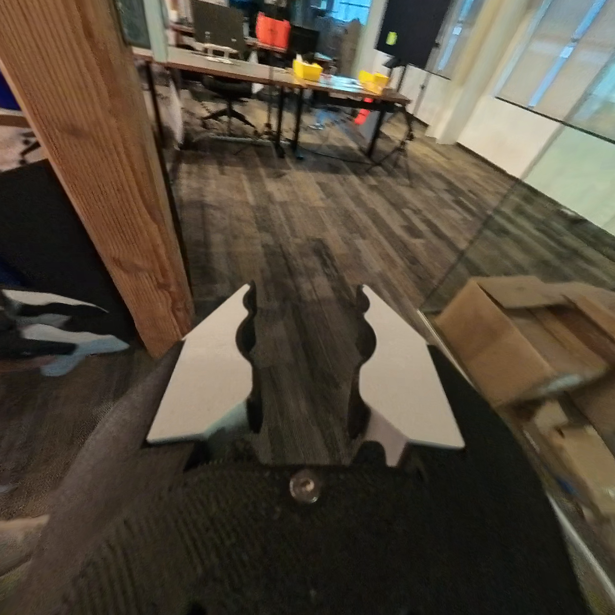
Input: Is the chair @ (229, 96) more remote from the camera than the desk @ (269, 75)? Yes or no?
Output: yes
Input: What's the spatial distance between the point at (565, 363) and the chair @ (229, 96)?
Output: 3.68 meters
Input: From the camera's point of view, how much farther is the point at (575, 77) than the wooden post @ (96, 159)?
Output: 2.81 meters
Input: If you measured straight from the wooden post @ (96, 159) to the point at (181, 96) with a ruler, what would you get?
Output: 4.47 meters
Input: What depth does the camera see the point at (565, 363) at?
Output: 1.10 meters
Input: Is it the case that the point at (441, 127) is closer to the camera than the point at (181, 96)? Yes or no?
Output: no
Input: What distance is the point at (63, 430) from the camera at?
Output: 0.93 meters
